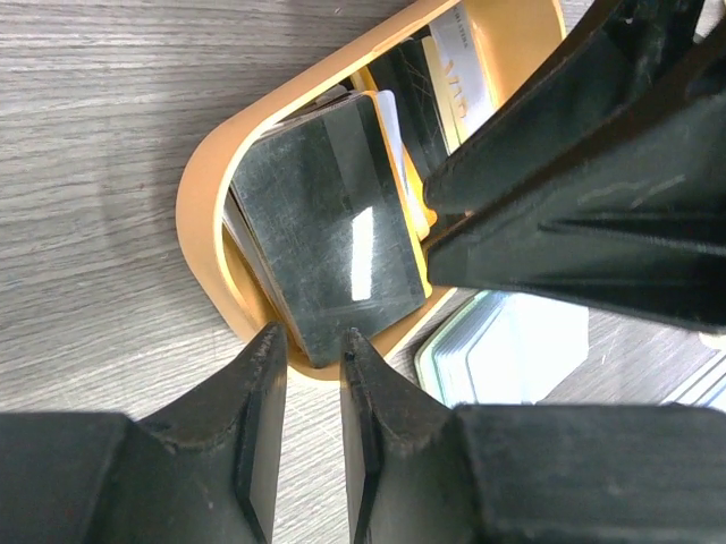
- teleop check: sideways distance from claw to the card holder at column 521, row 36?
- Right 10.0 cm.
- How far ahead, along the approach direction, is the card holder from the gripper fingers?
- Around 15.6 cm.
